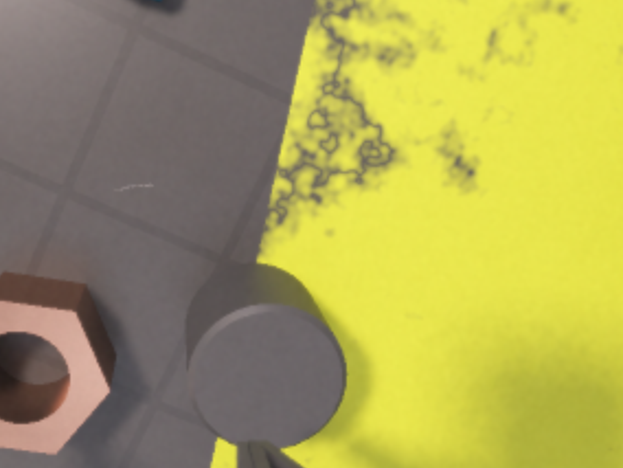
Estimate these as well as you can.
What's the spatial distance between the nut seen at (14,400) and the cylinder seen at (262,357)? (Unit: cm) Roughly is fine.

Around 7 cm, point to point.

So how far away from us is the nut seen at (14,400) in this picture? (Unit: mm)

I'd estimate 163 mm.

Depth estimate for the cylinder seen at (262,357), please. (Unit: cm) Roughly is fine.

Close to 15 cm.

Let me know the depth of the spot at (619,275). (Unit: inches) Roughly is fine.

About 8 in.

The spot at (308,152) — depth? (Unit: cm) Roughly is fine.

17 cm from the camera.

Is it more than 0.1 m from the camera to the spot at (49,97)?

yes

